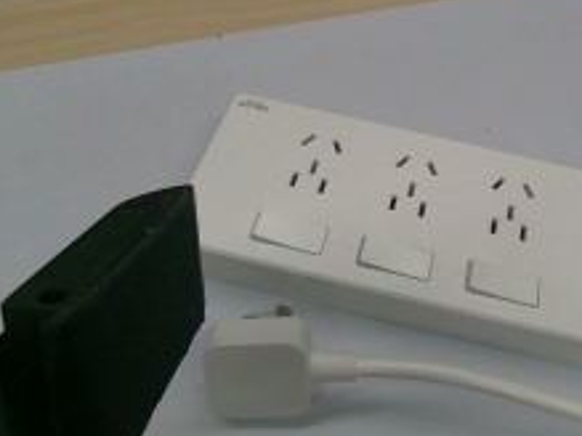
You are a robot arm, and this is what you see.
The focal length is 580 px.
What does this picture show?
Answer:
It shows a dark gripper finger near a white plug and a white power strip on a pale surface.
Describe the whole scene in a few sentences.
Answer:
A white power strip with three visible sets of sockets, each with a rocker switch below it, lies on a pale surface. In front of it is a white plug with a cable running off to the right, and a dark gripper finger enters from the left. A strip of light wood-coloured surface shows at the top left.
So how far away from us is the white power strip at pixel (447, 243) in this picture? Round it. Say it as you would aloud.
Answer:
twenty-three centimetres
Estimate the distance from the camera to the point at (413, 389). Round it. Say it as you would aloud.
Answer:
twenty-two centimetres
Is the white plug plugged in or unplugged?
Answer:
The white plug is unplugged.
